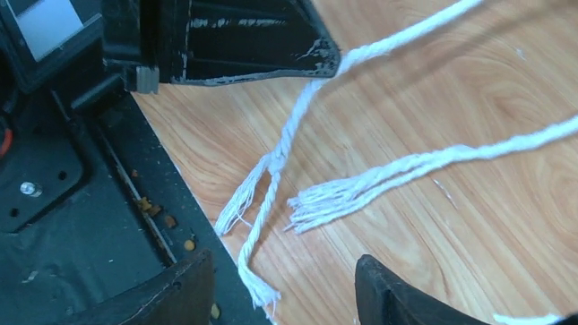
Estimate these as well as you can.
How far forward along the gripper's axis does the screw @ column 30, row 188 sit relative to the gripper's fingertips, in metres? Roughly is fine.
0.09 m.

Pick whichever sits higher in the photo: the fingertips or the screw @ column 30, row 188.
The screw @ column 30, row 188.

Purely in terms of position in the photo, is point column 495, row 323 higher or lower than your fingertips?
Lower.

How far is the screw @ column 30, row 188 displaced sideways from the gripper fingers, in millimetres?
169 mm left.

